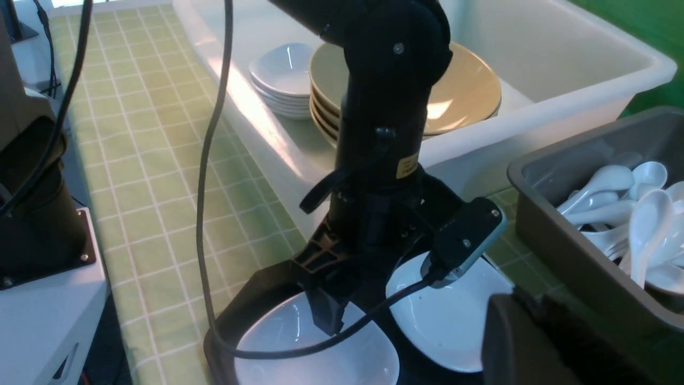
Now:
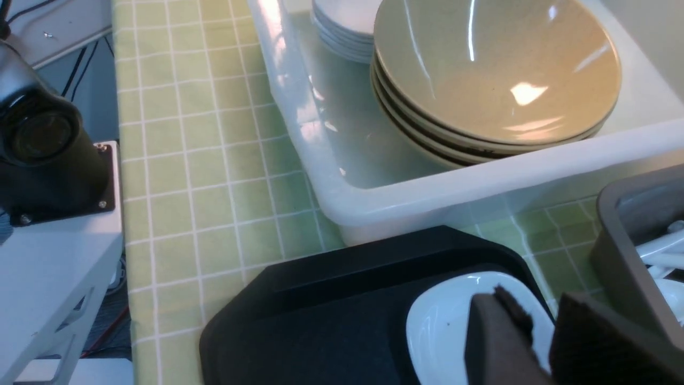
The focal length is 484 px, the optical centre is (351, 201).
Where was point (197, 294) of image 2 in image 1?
[188, 315]
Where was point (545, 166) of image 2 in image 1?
[462, 140]
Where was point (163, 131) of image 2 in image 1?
[132, 192]
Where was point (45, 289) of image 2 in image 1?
[31, 346]
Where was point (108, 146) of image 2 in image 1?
[82, 211]
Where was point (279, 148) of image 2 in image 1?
[241, 191]
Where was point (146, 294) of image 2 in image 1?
[140, 323]
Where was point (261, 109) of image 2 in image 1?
[219, 164]
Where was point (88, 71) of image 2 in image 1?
hidden
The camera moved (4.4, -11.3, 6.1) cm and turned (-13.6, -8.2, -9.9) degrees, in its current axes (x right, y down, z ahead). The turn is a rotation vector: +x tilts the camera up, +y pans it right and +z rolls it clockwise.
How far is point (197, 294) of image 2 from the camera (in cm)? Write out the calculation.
Same point in image 1: (188, 315)
Lens distortion: small
With the camera's turn undone = (188, 315) rotated by (13.6, 8.2, 9.9) degrees = (258, 174)
Shift in y = 174 - 294 = -120 px
Pixels from centre = 174 - 201 = -27 px
Depth = (focal length * move down - pixels from centre * move ahead) / shift = (484 * (-11.3) - (-27) * 6.1) / (-120) = (-5469.2 - (-164.7)) / (-120) = -5304.5 / (-120) = 44.2 cm
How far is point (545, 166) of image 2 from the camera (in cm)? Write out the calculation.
Same point in image 1: (462, 140)
Lens distortion: small
With the camera's turn undone = (462, 140) rotated by (13.6, 8.2, 9.9) degrees = (567, 41)
Shift in y = 41 - 166 = -125 px
Pixels from centre = 41 - 201 = -160 px
Depth = (focal length * move down - pixels from centre * move ahead) / shift = (484 * (-11.3) - (-160) * 6.1) / (-125) = (-5469.2 - (-976)) / (-125) = -4493.2 / (-125) = 35.9 cm
